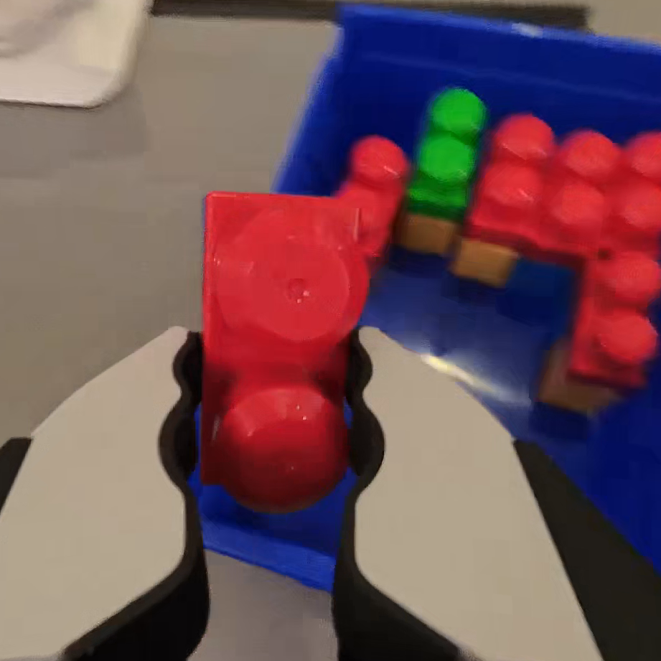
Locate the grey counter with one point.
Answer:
[34,227]

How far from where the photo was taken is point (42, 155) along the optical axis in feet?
1.410

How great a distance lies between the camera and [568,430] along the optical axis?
0.343 meters

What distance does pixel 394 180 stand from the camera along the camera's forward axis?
1.062 ft

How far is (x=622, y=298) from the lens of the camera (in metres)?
0.292

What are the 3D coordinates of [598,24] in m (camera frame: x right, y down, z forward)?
(0.188, -0.214, 0.456)

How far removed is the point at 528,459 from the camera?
0.298 ft

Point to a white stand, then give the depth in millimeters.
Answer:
(1, 54), 463 millimeters

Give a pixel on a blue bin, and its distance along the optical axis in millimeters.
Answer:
[629, 472], 293 millimeters

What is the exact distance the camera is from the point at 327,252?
0.100 metres

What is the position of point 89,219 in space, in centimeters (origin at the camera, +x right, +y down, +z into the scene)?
(-17.5, -7.7, 40.8)

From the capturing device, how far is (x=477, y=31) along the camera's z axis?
32.4cm

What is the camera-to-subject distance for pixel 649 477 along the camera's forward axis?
0.275 meters
